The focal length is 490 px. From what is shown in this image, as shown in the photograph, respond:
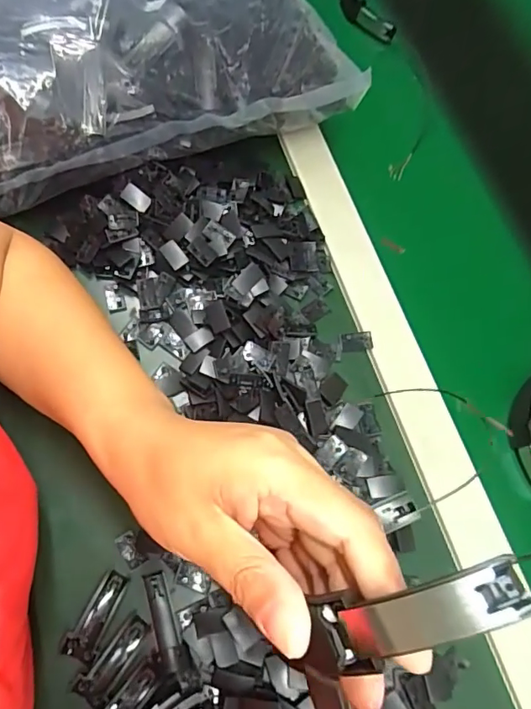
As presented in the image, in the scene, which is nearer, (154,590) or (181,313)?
(154,590)

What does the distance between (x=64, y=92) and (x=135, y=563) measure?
13.38 inches

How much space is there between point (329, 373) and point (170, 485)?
236 mm

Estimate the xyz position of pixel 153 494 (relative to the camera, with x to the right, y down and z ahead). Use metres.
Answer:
(-0.047, 0.058, 0.197)

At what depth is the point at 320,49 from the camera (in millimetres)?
430

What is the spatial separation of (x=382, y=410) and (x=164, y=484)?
240 mm

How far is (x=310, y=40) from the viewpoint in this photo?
41.9cm

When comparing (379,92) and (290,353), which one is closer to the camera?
(290,353)

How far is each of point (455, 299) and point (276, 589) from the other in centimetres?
48.6

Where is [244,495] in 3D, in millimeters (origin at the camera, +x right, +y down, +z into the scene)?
(-9, 52, 181)

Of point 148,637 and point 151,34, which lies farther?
point 151,34

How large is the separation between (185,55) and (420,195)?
288 mm

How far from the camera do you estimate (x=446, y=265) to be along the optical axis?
0.579 m

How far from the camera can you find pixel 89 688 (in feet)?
0.965

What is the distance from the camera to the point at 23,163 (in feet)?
1.153

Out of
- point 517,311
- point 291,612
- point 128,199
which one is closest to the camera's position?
point 291,612

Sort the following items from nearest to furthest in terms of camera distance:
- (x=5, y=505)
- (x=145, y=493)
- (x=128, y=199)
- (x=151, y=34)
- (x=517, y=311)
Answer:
1. (x=145, y=493)
2. (x=5, y=505)
3. (x=151, y=34)
4. (x=128, y=199)
5. (x=517, y=311)

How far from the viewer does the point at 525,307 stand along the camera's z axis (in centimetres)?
56.3

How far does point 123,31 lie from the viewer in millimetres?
347

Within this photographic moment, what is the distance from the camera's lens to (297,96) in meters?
0.434

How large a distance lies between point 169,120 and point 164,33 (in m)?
0.057

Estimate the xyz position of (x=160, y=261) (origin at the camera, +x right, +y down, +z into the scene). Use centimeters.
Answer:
(-9.3, -7.8, 41.5)

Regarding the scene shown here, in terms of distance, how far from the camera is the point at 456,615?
150 millimetres
